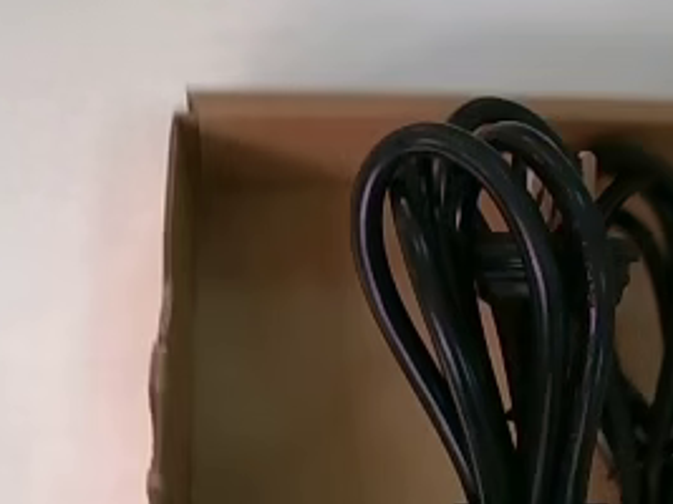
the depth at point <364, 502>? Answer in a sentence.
It's 0.271 m away.
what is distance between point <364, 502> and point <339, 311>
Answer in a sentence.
It comes to 0.053 m.
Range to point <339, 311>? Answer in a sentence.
The camera is 0.284 m from point <339, 311>.
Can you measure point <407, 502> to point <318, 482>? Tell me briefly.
~0.024 m
